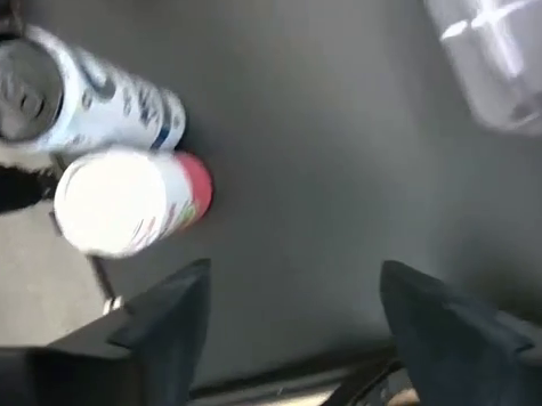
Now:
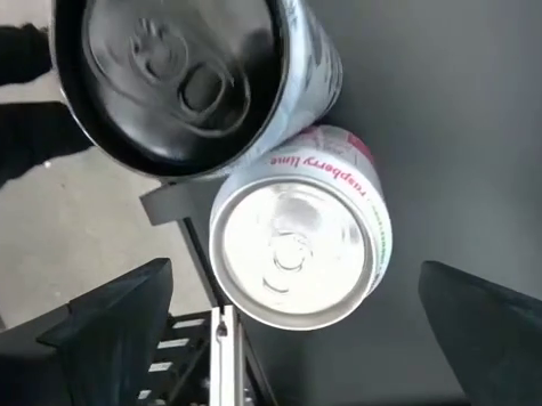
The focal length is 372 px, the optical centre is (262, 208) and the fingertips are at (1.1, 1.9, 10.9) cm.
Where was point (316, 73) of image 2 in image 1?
[106, 103]
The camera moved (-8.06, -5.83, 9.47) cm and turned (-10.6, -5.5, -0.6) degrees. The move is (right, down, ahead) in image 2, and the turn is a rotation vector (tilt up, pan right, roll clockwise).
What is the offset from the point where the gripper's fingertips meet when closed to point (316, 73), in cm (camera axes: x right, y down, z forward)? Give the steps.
Same point in image 1: (106, 103)
Lens distortion: small
Corrected for the turn = (106, 103) rotated by (10.6, 5.5, 0.6) degrees = (138, 28)
Shift in x = 138 - 316 = -178 px
Pixels from centre = 138 - 262 = -124 px
Depth = (focal length * move right - pixels from centre * move ahead) / shift = (372 * (-8.06) - (-124) * 9.47) / (-178) = (-2998.32 - (-1174.28)) / (-178) = -1824.04 / (-178) = 10.2 cm
Right of the camera = (x - centre x) * depth / focal length = (316 - 262) * 10.2 / 372 = 1.5 cm
Down from the camera = (y - centre y) * depth / focal length = (73 - 208) * 10.2 / 372 = -3.7 cm
From the fingertips = (right, down, depth) - fingertips = (1.5, -3.7, 10.2) - (1.1, 1.9, 10.9) = (0.4, -5.6, -0.7) cm
Between the fingers? no
